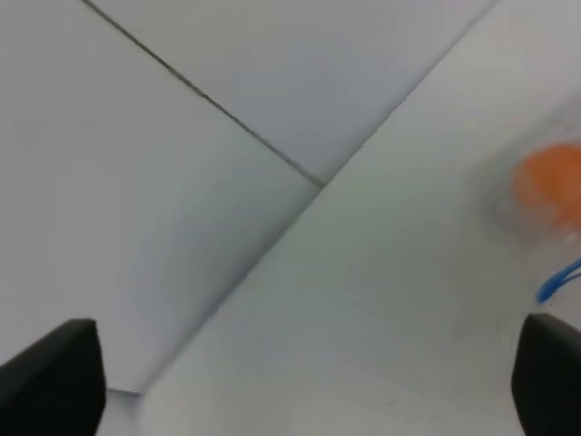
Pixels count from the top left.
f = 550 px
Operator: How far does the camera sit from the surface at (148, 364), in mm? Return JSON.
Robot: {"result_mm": 739}
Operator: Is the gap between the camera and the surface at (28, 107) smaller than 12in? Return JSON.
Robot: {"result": false}
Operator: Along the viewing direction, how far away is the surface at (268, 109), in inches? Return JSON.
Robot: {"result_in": 23.2}
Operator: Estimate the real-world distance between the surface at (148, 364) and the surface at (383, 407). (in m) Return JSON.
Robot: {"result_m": 0.343}
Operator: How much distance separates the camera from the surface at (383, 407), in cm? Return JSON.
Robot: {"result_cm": 54.5}
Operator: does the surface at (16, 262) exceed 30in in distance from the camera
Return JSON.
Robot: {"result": false}
